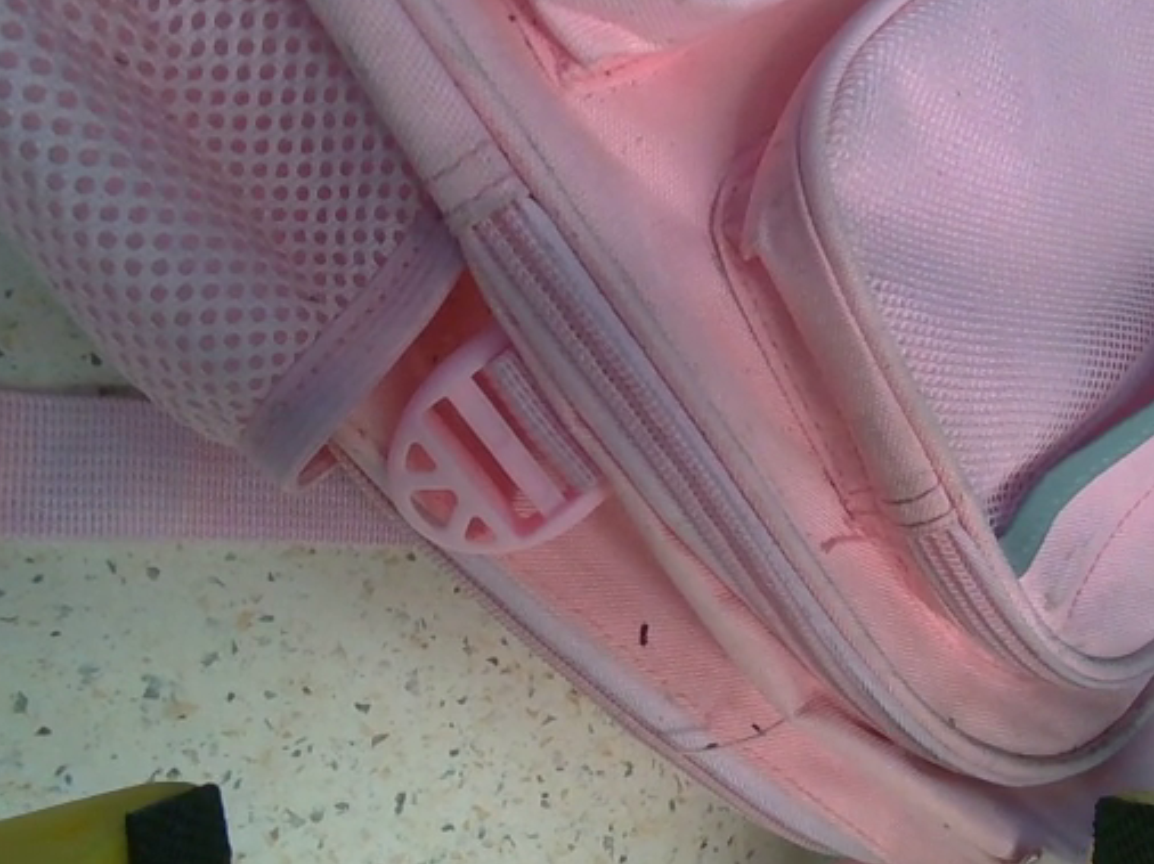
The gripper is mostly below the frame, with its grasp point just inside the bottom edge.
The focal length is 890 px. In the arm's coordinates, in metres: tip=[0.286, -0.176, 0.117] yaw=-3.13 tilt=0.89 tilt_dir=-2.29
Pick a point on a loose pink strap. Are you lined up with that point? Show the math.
Loose pink strap: pixel (71, 452)
Where the gripper would land if lowered vertically: (316, 738)
Error right in the image ~ -0.046 m
Error up in the image ~ 0.053 m
Image right, in the arm's axes = (cos(yaw), sin(yaw)) = (cos(-3.13), sin(-3.13)) = (-1.000, -0.012)
Image up, in the arm's axes = (-sin(yaw), cos(yaw)) = (0.012, -1.000)
Move = error right * image right + error up * image up = -0.046 * (-1.000, -0.012) + 0.053 * (0.012, -1.000) = (0.047, -0.052) m
Goal = tip + move = (0.286, -0.176) + (0.047, -0.052) = (0.333, -0.228) m
Length of the move = sqrt(0.047**2 + (-0.052)**2) = 0.070 m
Lined up (within 0.02 m)? 0.070 >= 0.02, so no
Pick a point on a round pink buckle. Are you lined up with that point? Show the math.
Round pink buckle: pixel (480, 429)
Where the gripper would land if lowered vertically: (316, 738)
Error right in the image ~ 0.001 m
Error up in the image ~ 0.051 m
Image right, in the arm's axes = (cos(yaw), sin(yaw)) = (cos(-3.13), sin(-3.13)) = (-1.000, -0.012)
Image up, in the arm's axes = (-sin(yaw), cos(yaw)) = (0.012, -1.000)
Move = error right * image right + error up * image up = 0.001 * (-1.000, -0.012) + 0.051 * (0.012, -1.000) = (0.000, -0.051) m
Goal = tip + move = (0.286, -0.176) + (0.000, -0.051) = (0.286, -0.227) m
Length of the move = sqrt(0.000**2 + (-0.051)**2) = 0.051 m
Lined up (within 0.02 m)? 0.051 >= 0.02, so no
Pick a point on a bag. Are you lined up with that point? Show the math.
Bag: pixel (867, 418)
Where the gripper would land if lowered vertically: (316, 738)
Error right in the image ~ 0.057 m
Error up in the image ~ 0.056 m
Image right, in the arm's axes = (cos(yaw), sin(yaw)) = (cos(-3.13), sin(-3.13)) = (-1.000, -0.012)
Image up, in the arm's axes = (-sin(yaw), cos(yaw)) = (0.012, -1.000)
Move = error right * image right + error up * image up = 0.057 * (-1.000, -0.012) + 0.056 * (0.012, -1.000) = (-0.056, -0.057) m
Goal = tip + move = (0.286, -0.176) + (-0.056, -0.057) = (0.230, -0.233) m
Length of the move = sqrt((-0.056)**2 + (-0.057)**2) = 0.080 m
Lined up (within 0.02 m)? 0.080 >= 0.02, so no
